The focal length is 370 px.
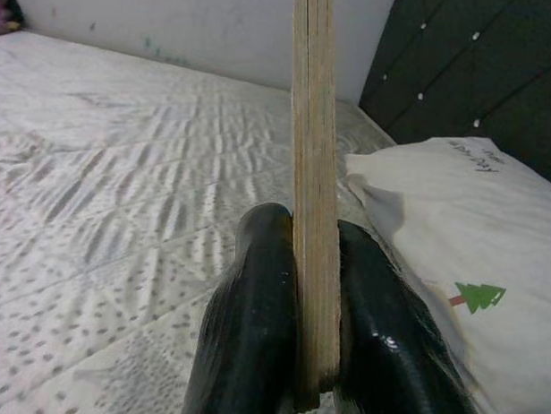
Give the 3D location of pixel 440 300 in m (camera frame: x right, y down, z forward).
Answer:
(0.203, 0.115, 0.444)

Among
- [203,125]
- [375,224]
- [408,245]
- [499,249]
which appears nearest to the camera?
[499,249]

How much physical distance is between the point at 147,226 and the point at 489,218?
0.468 metres

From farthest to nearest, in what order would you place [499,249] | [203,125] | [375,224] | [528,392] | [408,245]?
[203,125] → [375,224] → [408,245] → [499,249] → [528,392]

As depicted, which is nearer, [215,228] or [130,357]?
[130,357]

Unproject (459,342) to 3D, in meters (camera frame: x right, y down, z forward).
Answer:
(0.207, 0.152, 0.406)

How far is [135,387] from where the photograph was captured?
32.2 cm

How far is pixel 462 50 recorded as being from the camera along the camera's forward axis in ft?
3.031

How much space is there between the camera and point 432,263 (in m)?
0.478

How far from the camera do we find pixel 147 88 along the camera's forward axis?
1.037 meters

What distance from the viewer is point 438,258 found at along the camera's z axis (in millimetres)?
475

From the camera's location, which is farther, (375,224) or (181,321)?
(375,224)

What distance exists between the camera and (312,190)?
73 millimetres

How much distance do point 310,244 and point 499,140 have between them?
86.9cm

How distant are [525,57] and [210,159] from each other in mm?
686

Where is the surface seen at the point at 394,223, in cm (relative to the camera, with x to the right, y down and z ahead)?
(19.2, 2.7, 58.7)

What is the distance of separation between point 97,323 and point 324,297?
0.368m

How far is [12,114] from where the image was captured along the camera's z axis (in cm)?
71.1

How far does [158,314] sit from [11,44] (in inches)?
44.20

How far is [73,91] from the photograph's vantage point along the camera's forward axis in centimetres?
88.3

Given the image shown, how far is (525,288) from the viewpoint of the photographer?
15.50 inches

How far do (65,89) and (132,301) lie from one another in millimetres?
718

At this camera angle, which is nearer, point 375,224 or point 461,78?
point 375,224
